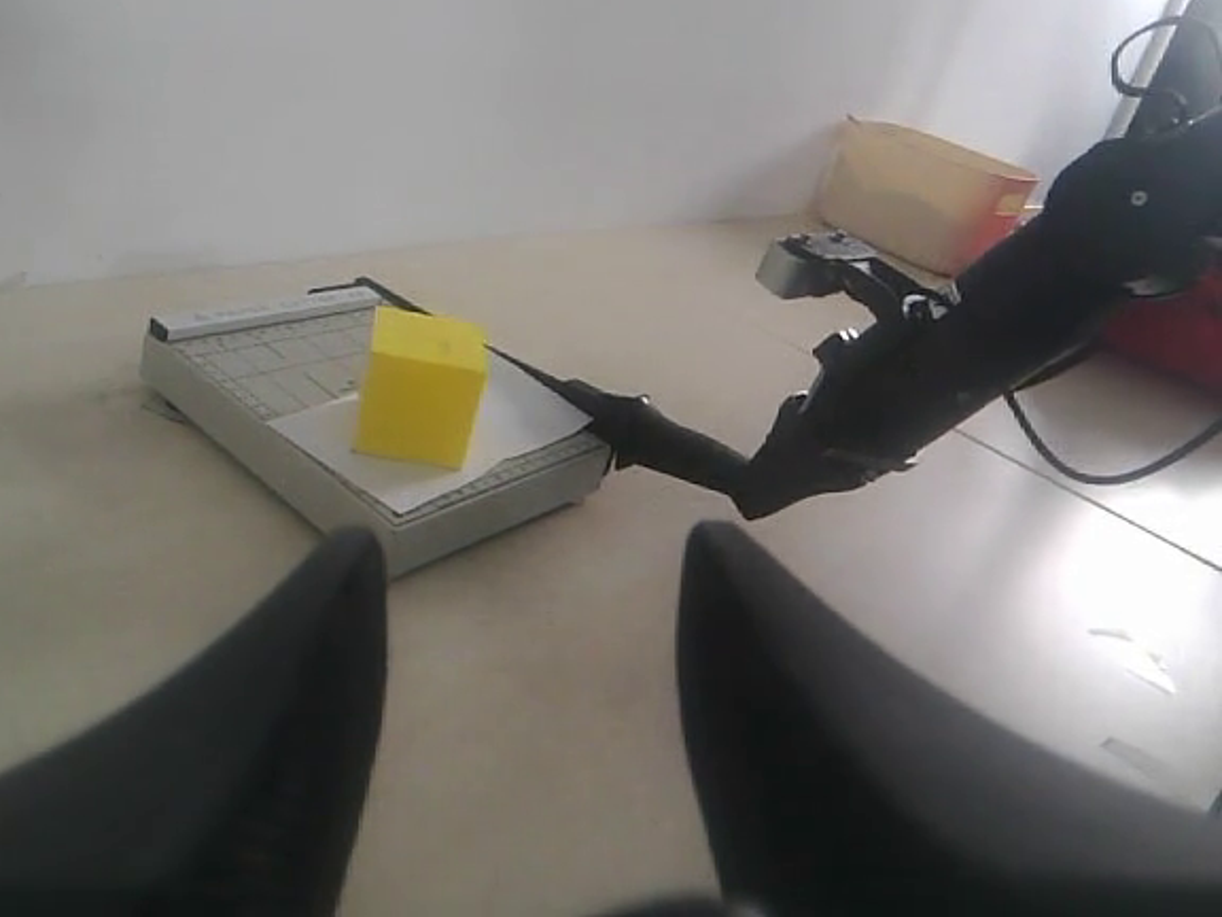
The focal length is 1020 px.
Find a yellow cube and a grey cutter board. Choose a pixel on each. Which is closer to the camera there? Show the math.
Yellow cube: at (423, 387), depth ≈ 52.2 cm
Grey cutter board: at (245, 357), depth ≈ 59.8 cm
Compare the depths: 52.2 < 59.8
Closer to the camera: yellow cube
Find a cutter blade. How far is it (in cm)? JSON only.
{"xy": [667, 444], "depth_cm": 59.1}
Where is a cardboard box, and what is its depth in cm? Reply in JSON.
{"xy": [915, 196], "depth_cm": 135.8}
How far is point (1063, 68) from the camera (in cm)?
195.9
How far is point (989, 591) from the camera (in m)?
0.650
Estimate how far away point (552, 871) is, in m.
0.388
